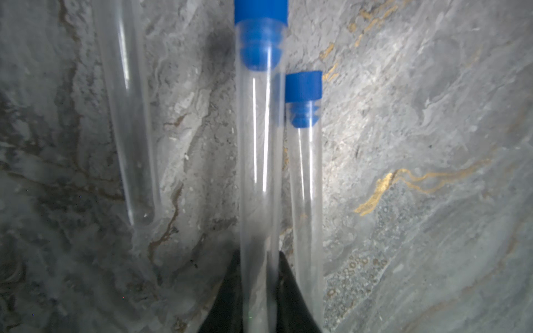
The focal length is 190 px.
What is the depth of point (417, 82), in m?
0.088
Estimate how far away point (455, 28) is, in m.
0.083
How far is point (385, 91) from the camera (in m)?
0.088
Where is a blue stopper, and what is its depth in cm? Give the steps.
Pixel: (308, 85)
Endpoints: (285, 99), (319, 99)
Apparent span = 319 - 285 = 34 px
True span ≈ 1.4 cm
Distance from the camera = focal length · true span / apparent span = 190 · 1.4 / 34 = 7.8 cm
